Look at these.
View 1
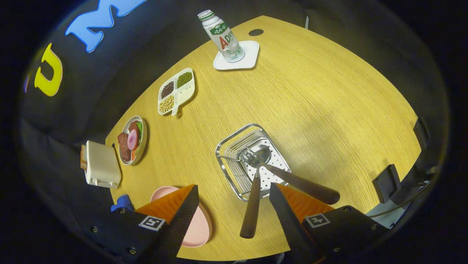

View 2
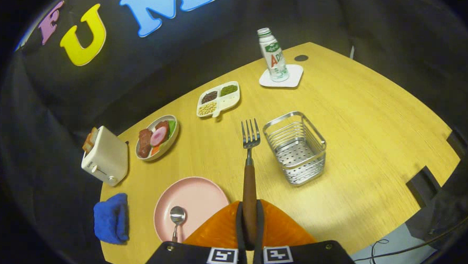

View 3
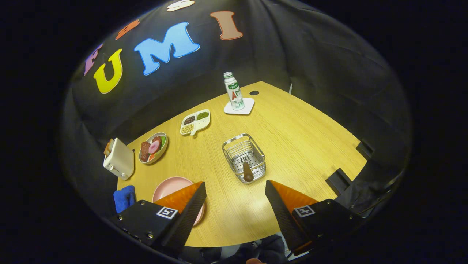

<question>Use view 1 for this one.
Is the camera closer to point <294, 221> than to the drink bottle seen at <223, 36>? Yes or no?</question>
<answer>yes</answer>
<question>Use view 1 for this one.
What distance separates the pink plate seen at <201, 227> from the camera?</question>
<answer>9.8 inches</answer>
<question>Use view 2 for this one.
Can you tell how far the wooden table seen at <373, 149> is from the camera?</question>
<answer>9.6 inches</answer>
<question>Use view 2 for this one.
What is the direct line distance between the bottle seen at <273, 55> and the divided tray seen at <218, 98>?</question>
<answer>9.2 inches</answer>
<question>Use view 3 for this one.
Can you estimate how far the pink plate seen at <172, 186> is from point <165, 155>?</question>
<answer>7.3 inches</answer>
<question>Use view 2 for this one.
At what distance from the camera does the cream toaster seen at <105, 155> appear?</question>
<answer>17.7 inches</answer>
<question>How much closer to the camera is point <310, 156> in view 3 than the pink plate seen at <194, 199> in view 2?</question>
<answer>1.7 inches</answer>
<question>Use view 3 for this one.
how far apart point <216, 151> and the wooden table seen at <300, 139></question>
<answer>10.5 inches</answer>
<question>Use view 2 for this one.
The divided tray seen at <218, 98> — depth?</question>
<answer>21.7 inches</answer>
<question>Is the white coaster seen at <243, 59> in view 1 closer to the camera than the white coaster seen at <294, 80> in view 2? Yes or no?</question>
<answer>yes</answer>
